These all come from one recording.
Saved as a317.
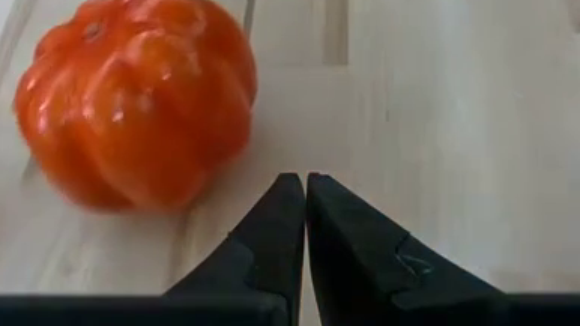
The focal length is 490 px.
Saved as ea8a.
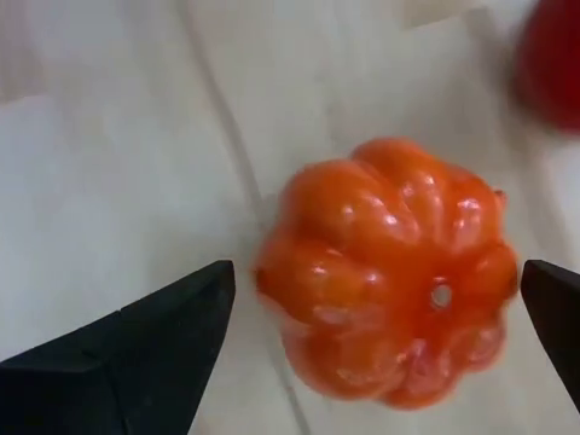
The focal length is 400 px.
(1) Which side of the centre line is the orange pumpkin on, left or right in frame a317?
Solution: left
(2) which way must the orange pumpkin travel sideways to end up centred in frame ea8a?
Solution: left
